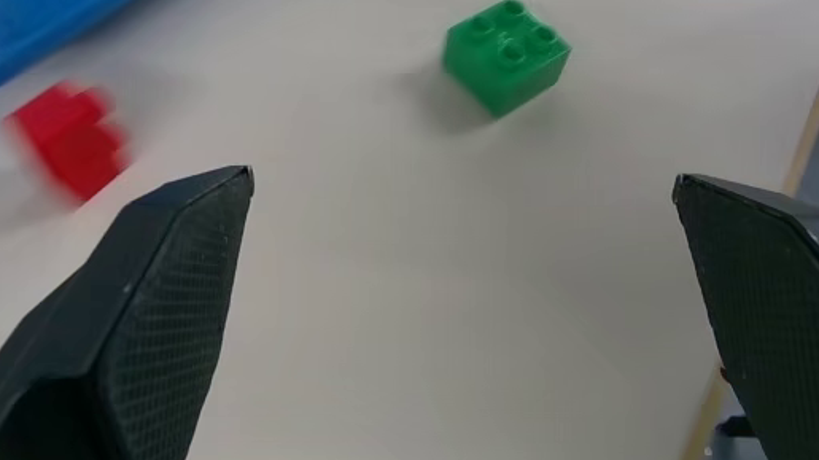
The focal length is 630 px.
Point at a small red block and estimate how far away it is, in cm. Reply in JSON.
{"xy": [65, 129], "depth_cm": 17.1}
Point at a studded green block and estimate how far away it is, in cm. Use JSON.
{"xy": [504, 54], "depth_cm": 21.2}
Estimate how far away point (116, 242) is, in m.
0.070
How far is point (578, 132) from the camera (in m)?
0.217
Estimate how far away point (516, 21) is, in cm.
21.8
